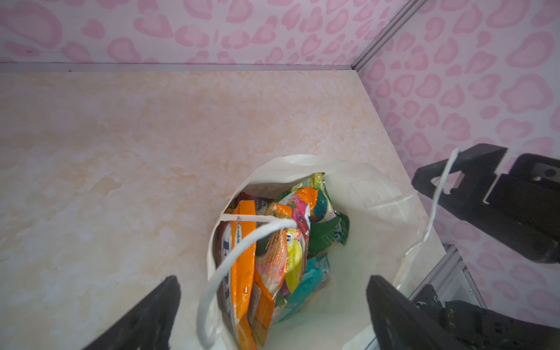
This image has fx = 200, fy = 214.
If paper is unrolled rightward across the image from beyond both, which of the orange packet at (x=236, y=283) or the green snack packet at (x=325, y=232) vanishes under it second?
[a] the orange packet
[b] the green snack packet
[b] the green snack packet
Compared with the orange packet at (x=236, y=283), does the green snack packet at (x=325, y=232) need the focus ring turned more toward infinity?
[a] yes
[b] no
[a] yes
Would pushing the orange packet at (x=236, y=283) to the left, as seen from the camera, move it toward the green snack packet at (x=325, y=232)?
[a] no
[b] yes
[a] no
